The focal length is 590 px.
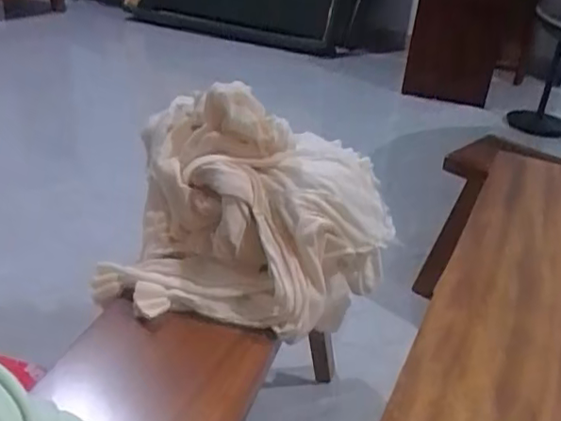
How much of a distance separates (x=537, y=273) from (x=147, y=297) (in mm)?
609

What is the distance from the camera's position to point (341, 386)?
1.42 meters

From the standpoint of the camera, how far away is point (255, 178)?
99.0 cm

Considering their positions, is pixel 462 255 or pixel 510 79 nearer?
pixel 462 255

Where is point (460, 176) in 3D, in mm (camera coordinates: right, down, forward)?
(497, -92, 1616)

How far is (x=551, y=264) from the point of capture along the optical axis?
626 mm

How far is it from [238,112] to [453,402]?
67.2 centimetres

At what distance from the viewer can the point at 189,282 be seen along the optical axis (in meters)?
0.98

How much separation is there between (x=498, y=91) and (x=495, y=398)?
7.763 ft

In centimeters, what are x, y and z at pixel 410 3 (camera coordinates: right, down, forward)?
(61.0, -97.1, 275.1)

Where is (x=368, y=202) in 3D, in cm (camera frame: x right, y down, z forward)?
(16.4, -1.5, 109.9)

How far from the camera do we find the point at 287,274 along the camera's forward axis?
3.094 feet

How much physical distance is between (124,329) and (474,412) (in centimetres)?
65.1

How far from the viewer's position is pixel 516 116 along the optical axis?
254.6 centimetres

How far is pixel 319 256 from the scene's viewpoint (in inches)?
39.04

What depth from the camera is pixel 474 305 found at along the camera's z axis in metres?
0.55

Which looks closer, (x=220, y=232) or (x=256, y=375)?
(x=256, y=375)

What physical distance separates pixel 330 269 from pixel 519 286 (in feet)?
1.46

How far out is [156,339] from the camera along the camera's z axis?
938 mm

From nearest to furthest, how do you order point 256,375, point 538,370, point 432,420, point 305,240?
point 432,420
point 538,370
point 256,375
point 305,240

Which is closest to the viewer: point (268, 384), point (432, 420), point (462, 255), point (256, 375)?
point (432, 420)

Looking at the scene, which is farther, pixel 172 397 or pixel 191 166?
pixel 191 166

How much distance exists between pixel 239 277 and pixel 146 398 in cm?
23.8
